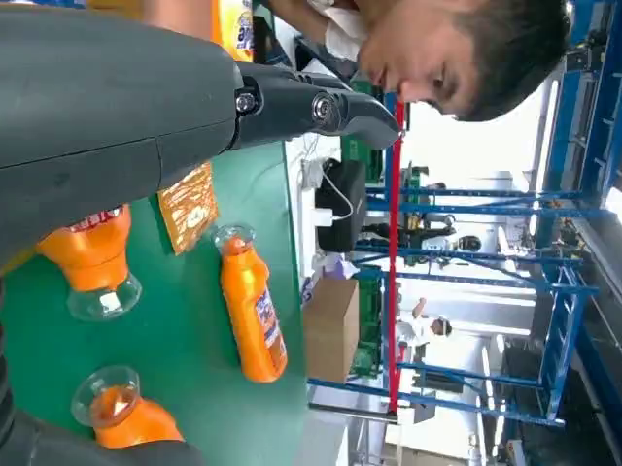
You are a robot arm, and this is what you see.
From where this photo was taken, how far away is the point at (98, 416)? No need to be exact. 0.38 m
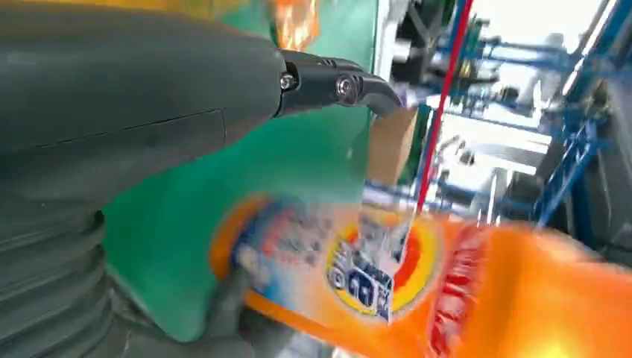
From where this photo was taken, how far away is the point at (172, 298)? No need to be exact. 0.42 m
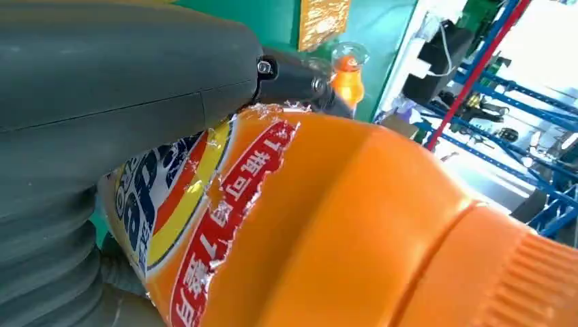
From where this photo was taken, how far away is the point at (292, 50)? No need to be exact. 0.43 m
